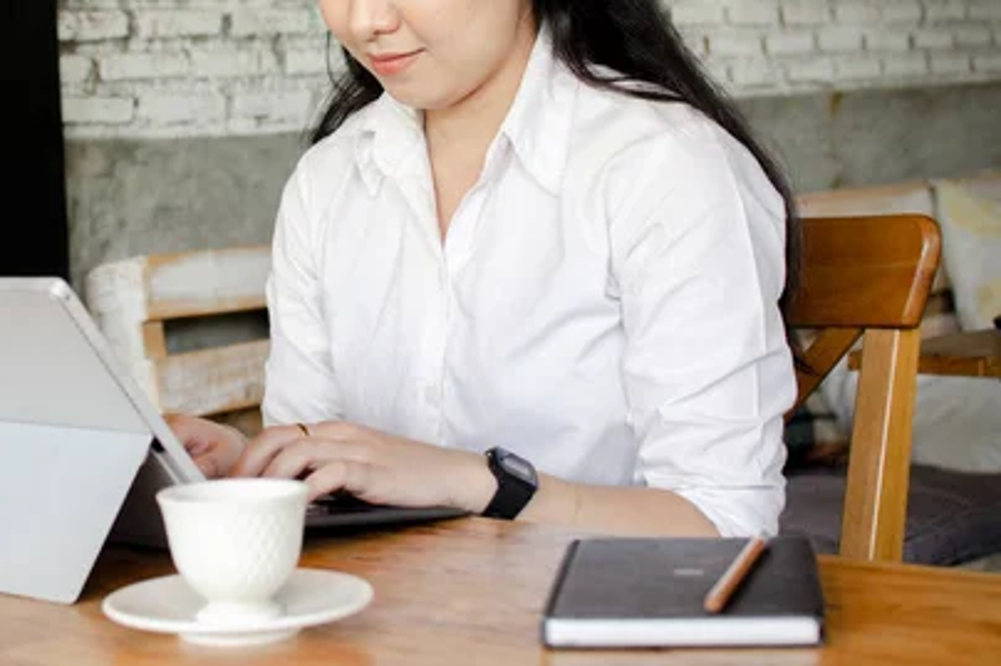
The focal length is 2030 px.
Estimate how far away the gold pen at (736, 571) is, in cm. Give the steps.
Edge pixels: (761, 537), (707, 613)
Physical span parallel to the image plane ≈ 5.4 cm
Span in the image = √((761 - 707)² + (613 - 537)²) = 93 px
Distance = focal length × physical span / span in the image = 2030 × 5.4 / 93 = 117.9 cm
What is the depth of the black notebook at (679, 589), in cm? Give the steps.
Edge pixels: (549, 594), (822, 590)
Physical span parallel to the image plane ≈ 15.7 cm
Span in the image = √((822 - 549)² + (594 - 590)²) = 273 px
Distance = focal length × physical span / span in the image = 2030 × 15.7 / 273 = 116.7 cm
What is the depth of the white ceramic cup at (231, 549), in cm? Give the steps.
Edge pixels: (157, 502), (307, 502)
Physical span parallel to the image plane ≈ 8.8 cm
Span in the image = 307 - 157 = 150 px
Distance = focal length × physical span / span in the image = 2030 × 8.8 / 150 = 119.1 cm
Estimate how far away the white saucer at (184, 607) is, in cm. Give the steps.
Edge pixels: (102, 611), (374, 597)
Physical span parallel to the image plane ≈ 16.6 cm
Span in the image = √((374 - 102)² + (611 - 597)²) = 272 px
Distance = focal length × physical span / span in the image = 2030 × 16.6 / 272 = 123.9 cm
